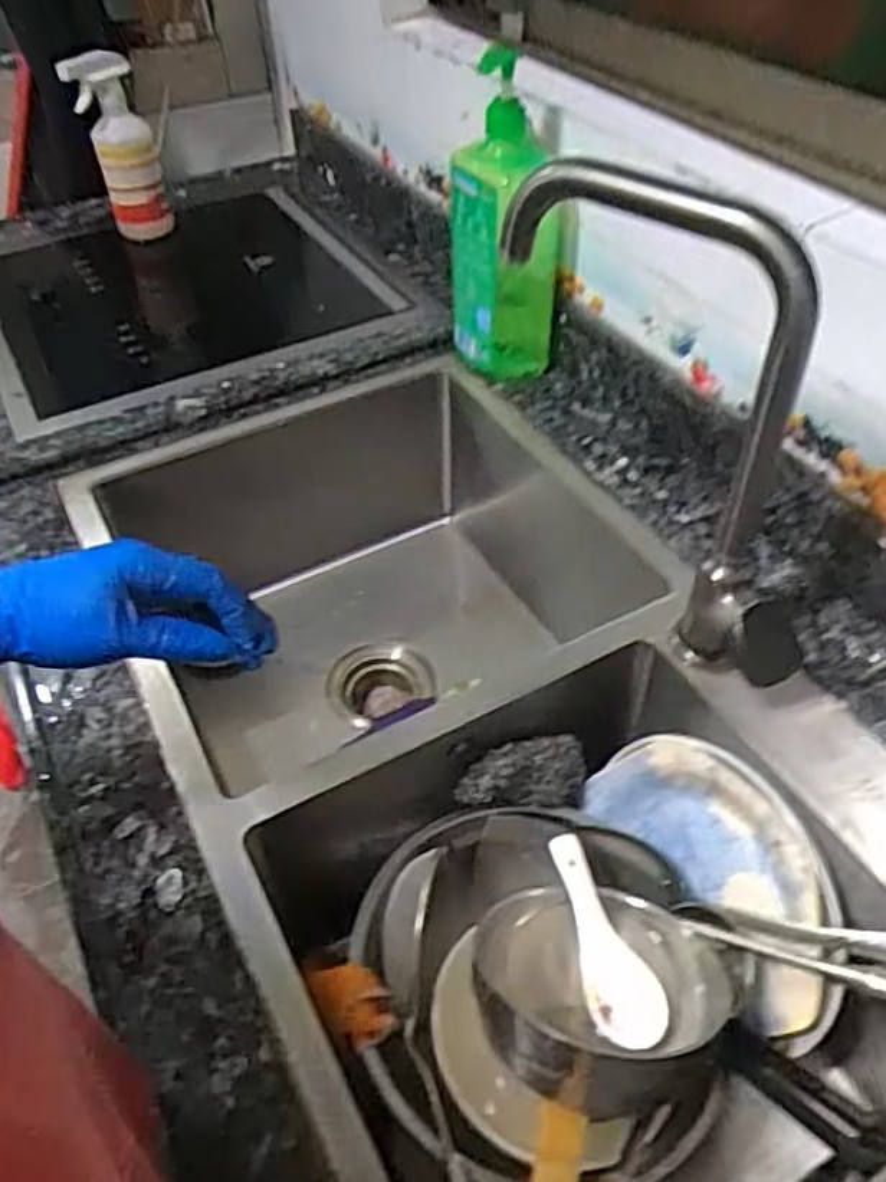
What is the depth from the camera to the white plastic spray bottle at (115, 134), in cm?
98.8
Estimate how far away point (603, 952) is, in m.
0.536
